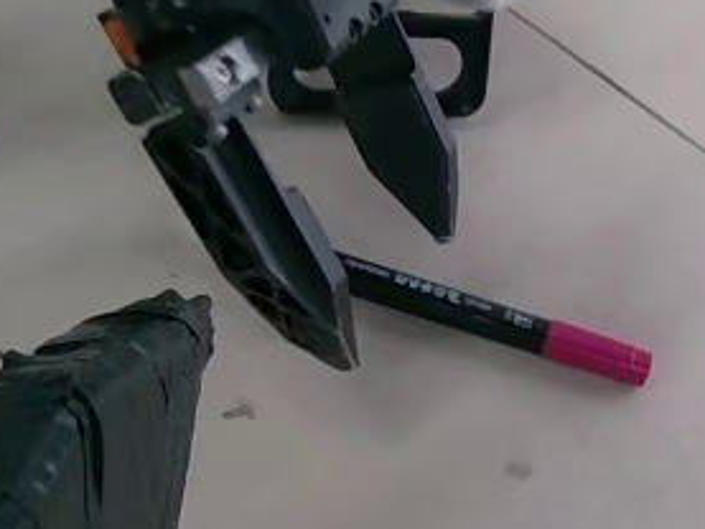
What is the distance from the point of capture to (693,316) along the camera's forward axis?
0.995 feet

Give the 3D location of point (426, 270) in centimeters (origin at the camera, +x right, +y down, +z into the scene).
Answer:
(2.2, 0.2, 30.3)

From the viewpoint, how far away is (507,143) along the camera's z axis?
0.349m

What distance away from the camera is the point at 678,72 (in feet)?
1.294

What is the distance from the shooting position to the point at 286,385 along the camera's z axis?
0.885 ft

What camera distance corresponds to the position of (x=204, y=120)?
0.216m

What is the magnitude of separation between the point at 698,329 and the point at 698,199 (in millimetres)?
61

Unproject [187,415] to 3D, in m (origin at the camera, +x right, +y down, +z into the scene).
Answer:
(-0.016, 0.015, 0.098)

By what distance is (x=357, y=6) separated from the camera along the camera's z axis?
8.99 inches

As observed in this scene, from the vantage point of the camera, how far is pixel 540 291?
303 mm

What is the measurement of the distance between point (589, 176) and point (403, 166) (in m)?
0.094

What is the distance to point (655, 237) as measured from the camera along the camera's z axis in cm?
32.5

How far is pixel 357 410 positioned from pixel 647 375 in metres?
0.082

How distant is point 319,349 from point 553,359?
74 millimetres

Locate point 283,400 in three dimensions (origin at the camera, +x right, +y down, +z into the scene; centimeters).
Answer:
(-1.8, 3.6, 26.6)

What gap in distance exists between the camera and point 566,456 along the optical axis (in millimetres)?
264
